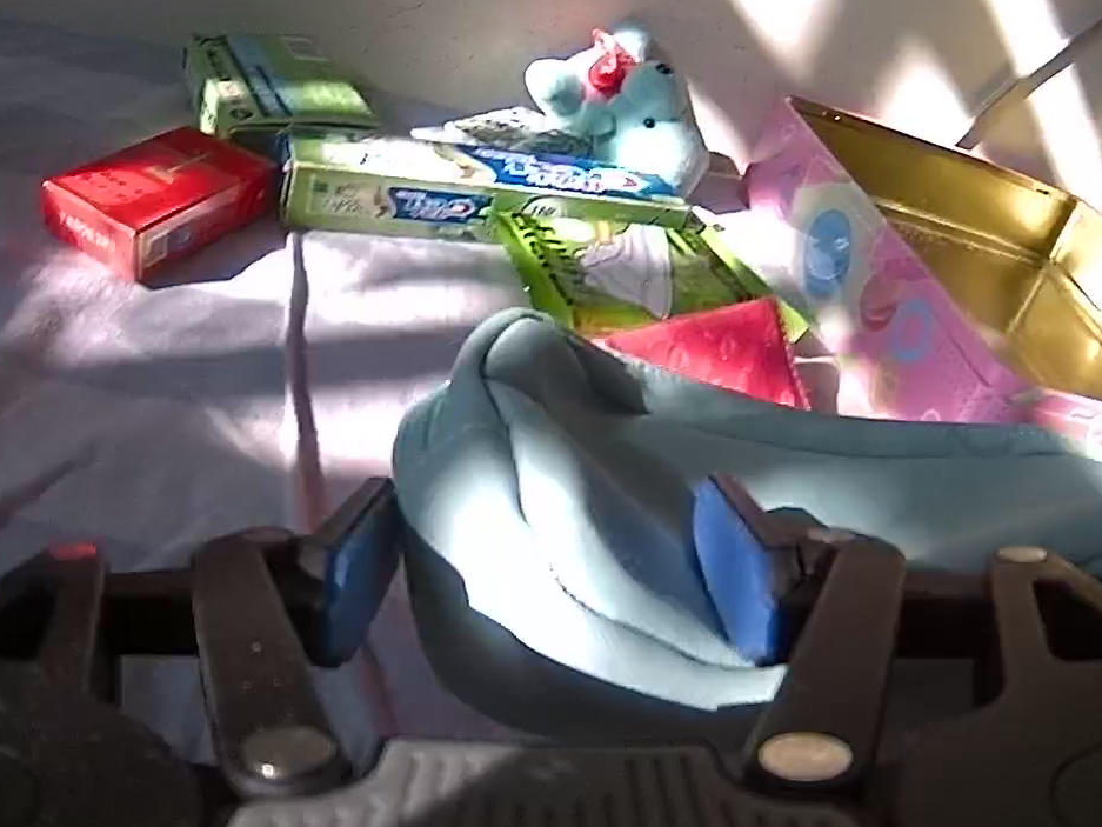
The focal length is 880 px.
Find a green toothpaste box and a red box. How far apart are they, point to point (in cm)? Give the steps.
Green toothpaste box: at (406, 186), depth ≈ 37.3 cm
Red box: at (139, 208), depth ≈ 30.3 cm
Offset across the image ≈ 9.3 cm
Depth offset = 37.3 - 30.3 = 7.0 cm
Distance = √(offset across the image² + depth offset²) = √(9.3² + 7.0²) = 11.6 cm
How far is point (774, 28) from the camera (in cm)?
52.6
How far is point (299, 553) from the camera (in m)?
0.104
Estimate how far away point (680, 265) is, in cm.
39.1
